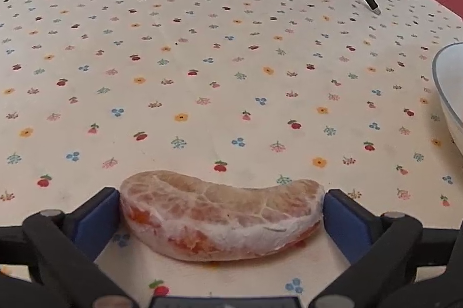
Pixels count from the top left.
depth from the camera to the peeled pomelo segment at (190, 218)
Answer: Close to 13 centimeters.
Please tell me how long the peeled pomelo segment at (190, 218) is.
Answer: It comes to about 8 centimeters.
